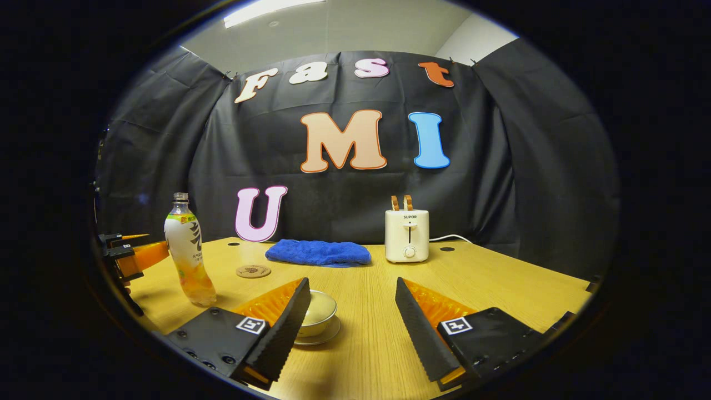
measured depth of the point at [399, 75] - 76.2 cm.
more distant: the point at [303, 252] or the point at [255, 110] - The point at [255, 110].
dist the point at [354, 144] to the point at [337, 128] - 13.3 cm.
